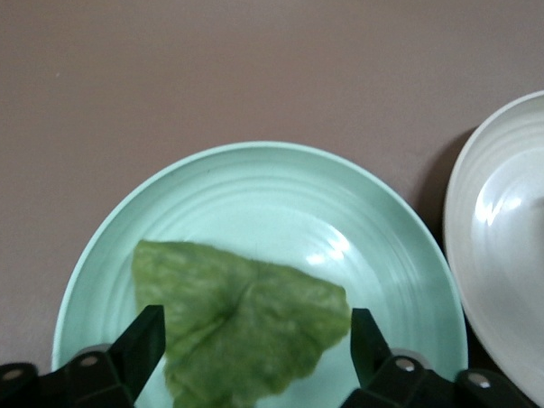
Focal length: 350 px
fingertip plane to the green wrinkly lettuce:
8 mm
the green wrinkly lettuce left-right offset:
left 3 mm
